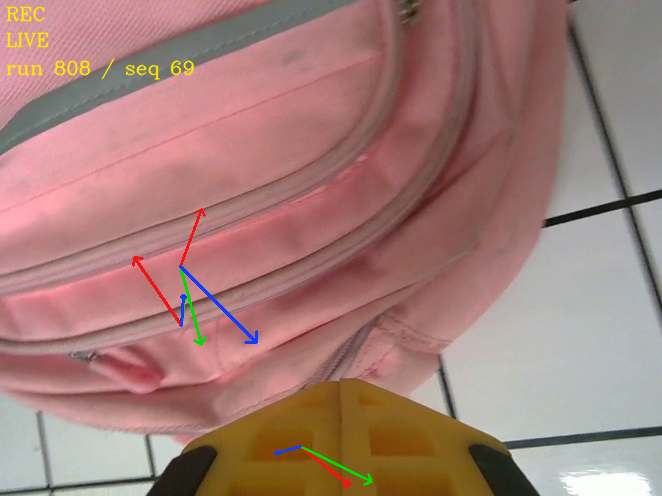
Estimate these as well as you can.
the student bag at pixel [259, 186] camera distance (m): 0.15
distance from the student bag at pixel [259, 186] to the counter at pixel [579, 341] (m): 0.16
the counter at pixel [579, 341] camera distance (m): 0.19
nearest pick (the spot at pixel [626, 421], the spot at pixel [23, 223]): spot at pixel [23, 223]
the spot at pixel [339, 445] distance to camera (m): 0.06
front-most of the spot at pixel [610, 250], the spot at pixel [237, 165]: spot at pixel [237, 165]
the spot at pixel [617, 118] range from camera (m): 0.18
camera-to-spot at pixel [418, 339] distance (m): 0.18
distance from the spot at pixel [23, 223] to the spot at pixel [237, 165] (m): 0.09
